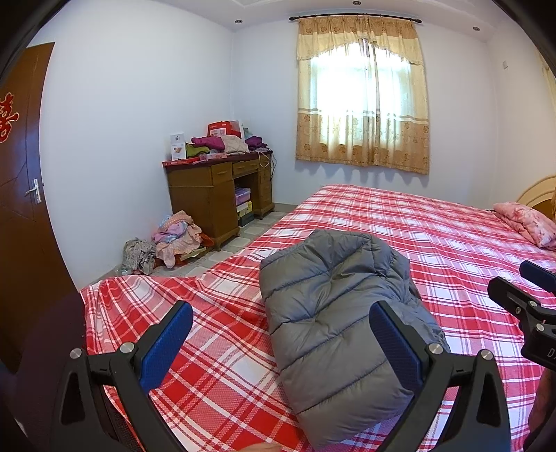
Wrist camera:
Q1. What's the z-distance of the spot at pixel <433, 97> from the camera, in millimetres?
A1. That's 1419 mm.

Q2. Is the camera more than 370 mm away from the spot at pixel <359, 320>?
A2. No

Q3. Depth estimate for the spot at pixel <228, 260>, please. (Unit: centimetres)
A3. I'd say 56 cm.

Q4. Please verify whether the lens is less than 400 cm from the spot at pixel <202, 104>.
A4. Yes

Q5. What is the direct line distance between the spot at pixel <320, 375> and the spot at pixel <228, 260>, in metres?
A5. About 0.41 m.

